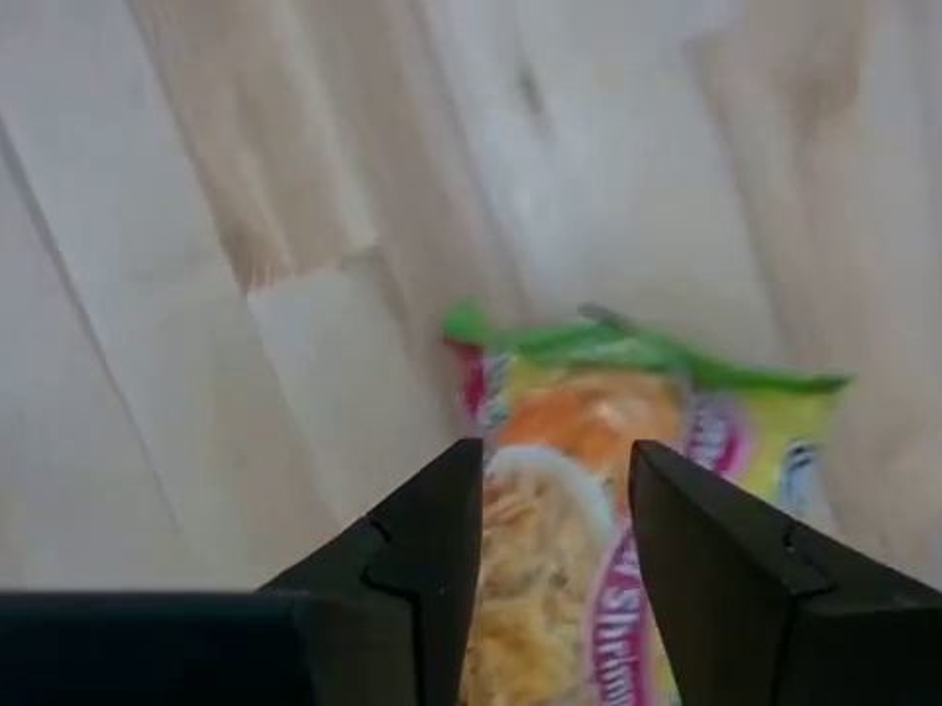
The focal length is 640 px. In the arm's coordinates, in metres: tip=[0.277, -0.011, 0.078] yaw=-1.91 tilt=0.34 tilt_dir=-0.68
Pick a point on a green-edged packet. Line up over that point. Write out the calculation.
Green-edged packet: at (627, 424)
Going straight down, the gripper lands at: (519, 424)
Offset right in the picture: about 0.028 m
Offset up in the picture: about 0.000 m
Picture right, in the arm's axes = (cos(yaw), sin(yaw)) = (cos(-1.91), sin(-1.91)) = (-0.333, -0.943)
Picture up, in the arm's axes = (-sin(yaw), cos(yaw)) = (0.943, -0.333)
Move = offset right * picture right + offset up * picture up = 0.028 * (-0.333, -0.943) + 0.000 * (0.943, -0.333) = (-0.009, -0.026) m
New position = tip + move = (0.277, -0.011) + (-0.009, -0.026) = (0.268, -0.037) m
Distance to move = sqrt((-0.009)^2 + (-0.026)^2) = 0.028 m
Lined up before the move (within 0.02 m)? 0.028 >= 0.02, so no
